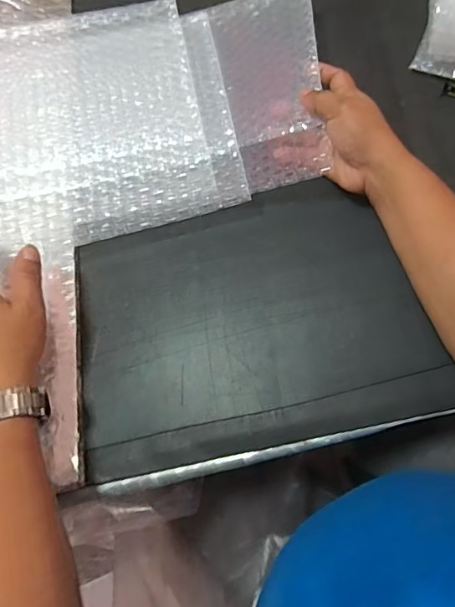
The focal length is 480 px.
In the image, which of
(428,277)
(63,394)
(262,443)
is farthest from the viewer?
(63,394)

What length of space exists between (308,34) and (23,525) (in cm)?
44.0

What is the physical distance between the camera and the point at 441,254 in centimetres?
33.3

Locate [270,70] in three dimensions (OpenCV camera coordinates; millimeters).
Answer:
(42, -226, 440)

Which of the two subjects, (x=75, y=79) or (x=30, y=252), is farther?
(x=75, y=79)

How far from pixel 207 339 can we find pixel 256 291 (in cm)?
5.6

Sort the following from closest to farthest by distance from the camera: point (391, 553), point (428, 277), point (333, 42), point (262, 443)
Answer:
point (391, 553) → point (428, 277) → point (262, 443) → point (333, 42)

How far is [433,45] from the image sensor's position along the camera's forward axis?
0.406m

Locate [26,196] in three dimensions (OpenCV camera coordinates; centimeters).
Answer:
(-17.1, -9.8, 45.7)

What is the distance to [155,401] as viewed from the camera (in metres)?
0.417

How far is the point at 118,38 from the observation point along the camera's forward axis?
0.485 meters

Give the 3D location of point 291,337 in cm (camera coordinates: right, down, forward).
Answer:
(5.6, 2.6, 40.2)

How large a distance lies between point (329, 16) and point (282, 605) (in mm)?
540

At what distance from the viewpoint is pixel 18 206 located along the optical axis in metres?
0.456

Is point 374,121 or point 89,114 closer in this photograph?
point 374,121

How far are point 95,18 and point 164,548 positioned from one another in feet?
1.778

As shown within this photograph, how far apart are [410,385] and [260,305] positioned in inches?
5.40

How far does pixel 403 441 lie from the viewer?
0.492 meters

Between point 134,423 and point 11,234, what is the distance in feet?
0.636

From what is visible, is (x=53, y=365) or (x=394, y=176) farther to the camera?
(x=53, y=365)

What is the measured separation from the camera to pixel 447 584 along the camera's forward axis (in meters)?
0.240

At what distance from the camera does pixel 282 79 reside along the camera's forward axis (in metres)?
0.433

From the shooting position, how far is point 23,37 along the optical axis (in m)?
0.497
